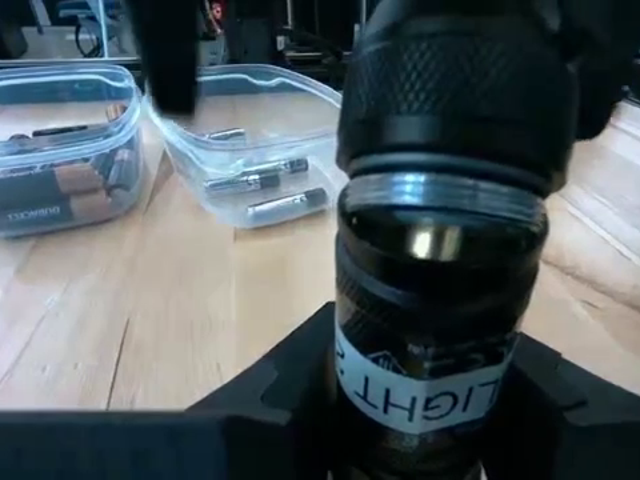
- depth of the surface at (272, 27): 412 mm.
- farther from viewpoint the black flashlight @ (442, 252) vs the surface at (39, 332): The surface at (39, 332).
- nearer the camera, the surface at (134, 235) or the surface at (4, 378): The surface at (4, 378).
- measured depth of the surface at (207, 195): 214 mm.
